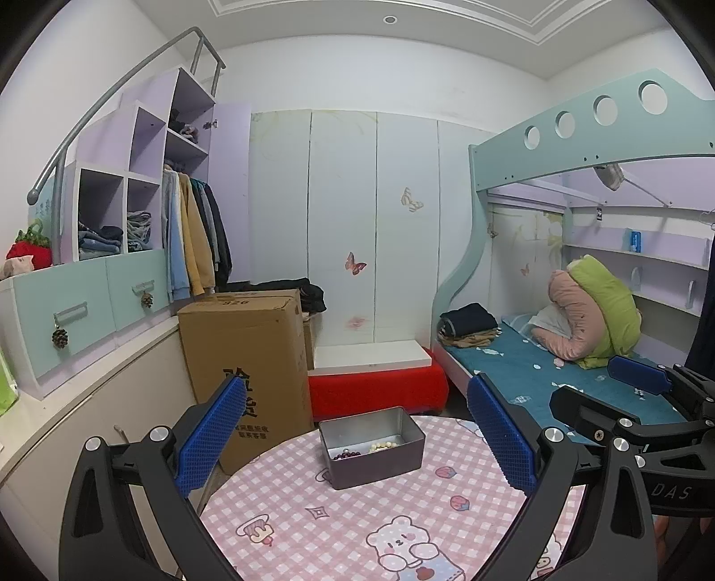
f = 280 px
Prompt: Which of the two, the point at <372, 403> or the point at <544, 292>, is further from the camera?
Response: the point at <544, 292>

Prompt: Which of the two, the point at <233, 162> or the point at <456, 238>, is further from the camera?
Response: the point at <456, 238>

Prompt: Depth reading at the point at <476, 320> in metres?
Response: about 1.5 metres

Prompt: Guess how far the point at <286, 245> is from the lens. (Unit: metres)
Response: about 1.6 metres

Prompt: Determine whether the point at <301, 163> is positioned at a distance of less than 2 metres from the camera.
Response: yes

